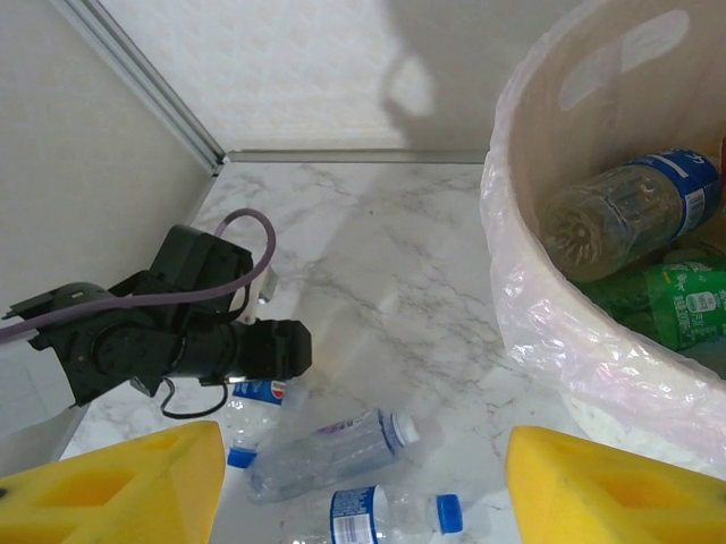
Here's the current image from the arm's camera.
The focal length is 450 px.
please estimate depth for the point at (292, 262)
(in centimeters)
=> 63.9
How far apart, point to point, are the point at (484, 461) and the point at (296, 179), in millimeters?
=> 502
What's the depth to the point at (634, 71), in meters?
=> 0.283
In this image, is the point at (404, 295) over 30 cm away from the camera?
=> yes
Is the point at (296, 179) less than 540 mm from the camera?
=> no
